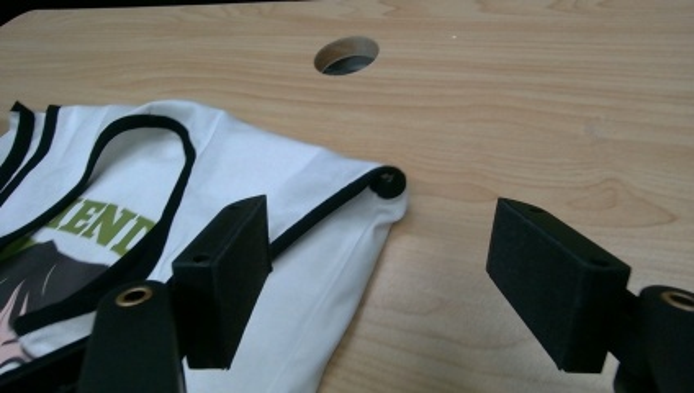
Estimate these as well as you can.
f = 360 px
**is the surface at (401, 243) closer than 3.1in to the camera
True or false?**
False

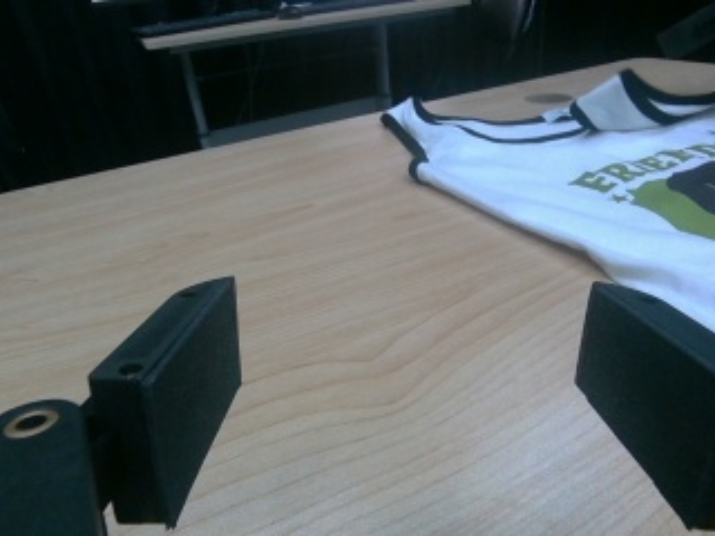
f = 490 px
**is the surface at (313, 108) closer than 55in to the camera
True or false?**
False

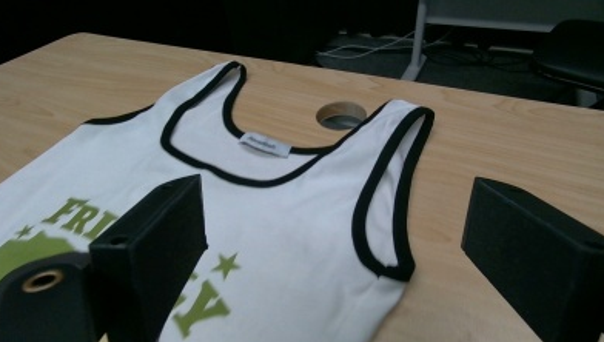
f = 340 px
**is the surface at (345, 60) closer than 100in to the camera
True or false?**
True

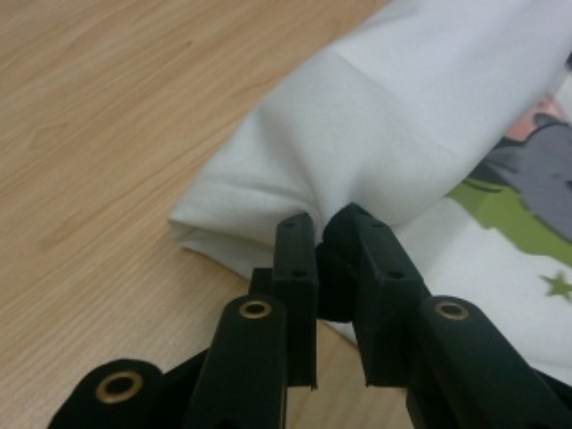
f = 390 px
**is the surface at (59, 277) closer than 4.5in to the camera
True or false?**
False

